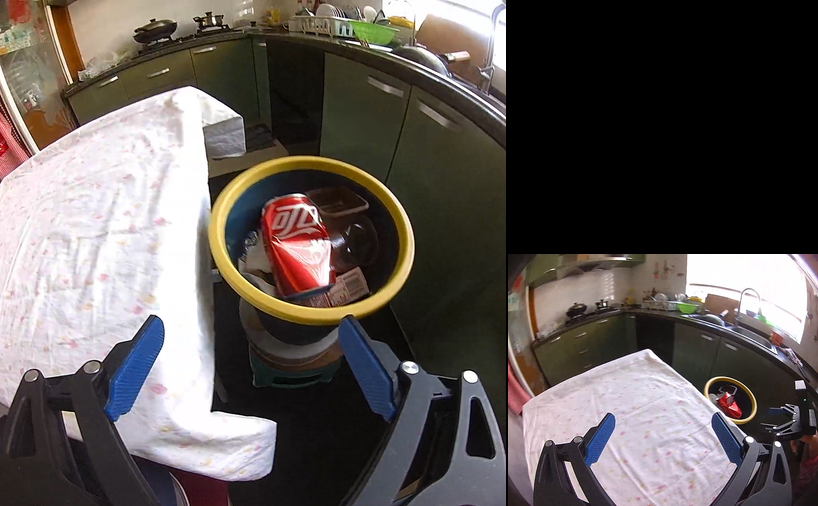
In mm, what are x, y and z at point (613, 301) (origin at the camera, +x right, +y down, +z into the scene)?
(-792, -1339, 1533)

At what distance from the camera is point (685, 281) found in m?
1.051

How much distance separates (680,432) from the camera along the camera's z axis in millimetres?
244

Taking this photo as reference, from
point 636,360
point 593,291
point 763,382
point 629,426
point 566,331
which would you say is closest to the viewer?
point 629,426

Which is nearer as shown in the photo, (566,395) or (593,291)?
(566,395)

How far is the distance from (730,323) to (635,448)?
1.181 m

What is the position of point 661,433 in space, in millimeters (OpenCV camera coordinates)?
(-1, 112, 244)

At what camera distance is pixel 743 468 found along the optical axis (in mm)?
40

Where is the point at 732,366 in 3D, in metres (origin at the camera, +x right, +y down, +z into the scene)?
(0.466, -0.099, 0.683)

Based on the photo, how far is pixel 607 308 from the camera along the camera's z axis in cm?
131.7

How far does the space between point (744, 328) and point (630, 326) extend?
1299mm

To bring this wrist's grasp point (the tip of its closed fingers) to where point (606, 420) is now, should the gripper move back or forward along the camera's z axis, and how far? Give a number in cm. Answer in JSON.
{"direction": "back", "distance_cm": 3.5}

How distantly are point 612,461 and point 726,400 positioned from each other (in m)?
0.382

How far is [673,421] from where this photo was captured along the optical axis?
26.8 cm

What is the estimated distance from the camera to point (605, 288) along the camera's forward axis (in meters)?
1.301

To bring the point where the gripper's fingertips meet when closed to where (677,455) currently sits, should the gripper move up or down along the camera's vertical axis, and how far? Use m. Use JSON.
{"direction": "down", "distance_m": 0.111}

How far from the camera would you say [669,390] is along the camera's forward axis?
13.52 inches

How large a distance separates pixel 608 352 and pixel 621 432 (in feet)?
4.936

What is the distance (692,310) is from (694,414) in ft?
3.671

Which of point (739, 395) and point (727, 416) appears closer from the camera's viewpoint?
point (727, 416)

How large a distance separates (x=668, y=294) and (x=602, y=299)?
36.51 inches

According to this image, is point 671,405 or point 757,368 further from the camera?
point 757,368

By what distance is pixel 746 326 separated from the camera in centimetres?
84.7

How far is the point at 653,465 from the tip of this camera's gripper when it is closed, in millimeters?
139

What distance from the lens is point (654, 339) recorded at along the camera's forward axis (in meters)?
1.154

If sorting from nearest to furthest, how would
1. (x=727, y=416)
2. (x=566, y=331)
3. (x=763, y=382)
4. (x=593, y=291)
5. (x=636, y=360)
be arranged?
1. (x=727, y=416)
2. (x=636, y=360)
3. (x=763, y=382)
4. (x=566, y=331)
5. (x=593, y=291)

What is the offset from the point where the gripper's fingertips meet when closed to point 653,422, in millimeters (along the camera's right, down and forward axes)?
(-19, 58, 134)
